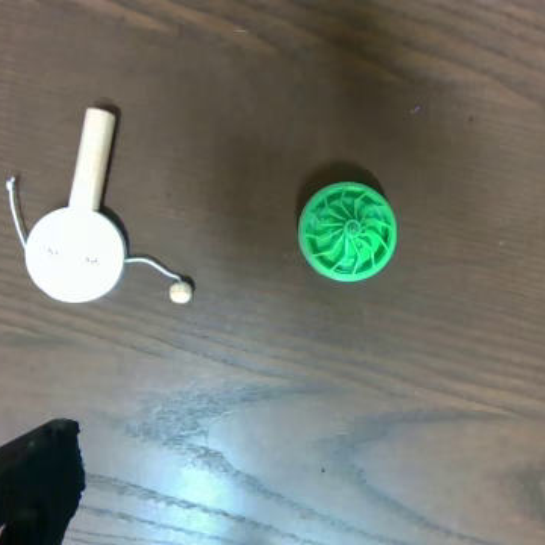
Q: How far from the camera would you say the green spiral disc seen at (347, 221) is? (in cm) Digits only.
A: 25.2
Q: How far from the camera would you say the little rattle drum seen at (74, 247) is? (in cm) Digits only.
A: 25.8
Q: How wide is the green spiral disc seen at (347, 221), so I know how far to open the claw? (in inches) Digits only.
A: 2.0
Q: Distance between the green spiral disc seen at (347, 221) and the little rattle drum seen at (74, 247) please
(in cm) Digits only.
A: 14.4
